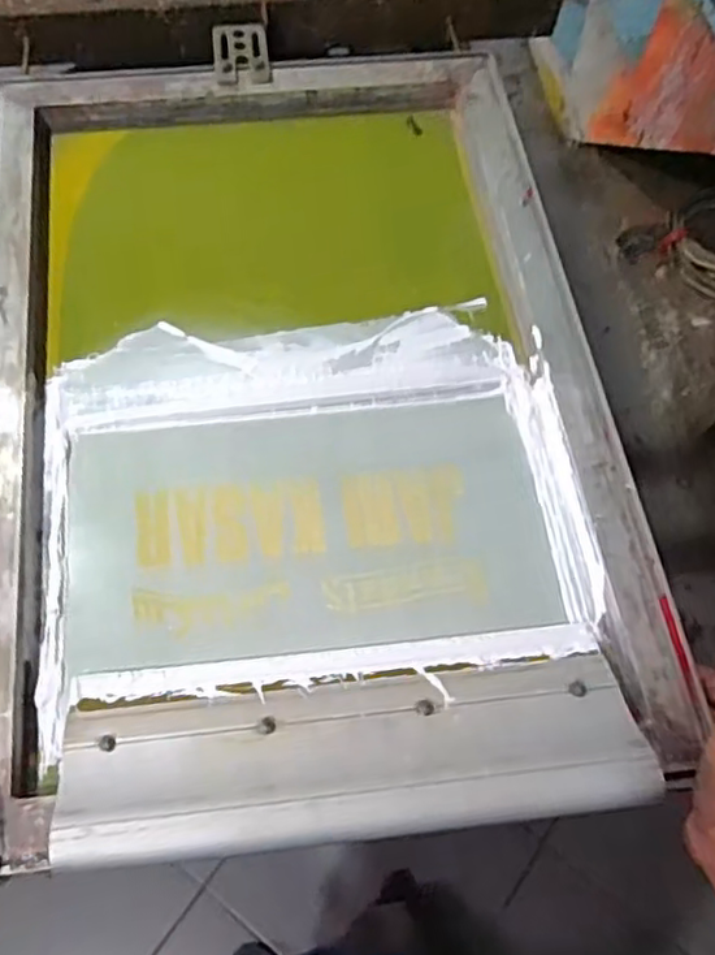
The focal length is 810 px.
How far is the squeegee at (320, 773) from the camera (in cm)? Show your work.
Edge pixels: (52, 811), (647, 742)
Actual size ≈ 36.8 cm
Apparent size = √((647 - 52)² + (811 - 742)²) = 599 px
Depth = focal length · actual size / apparent size = 810 · 36.8 / 599 = 49.8 cm
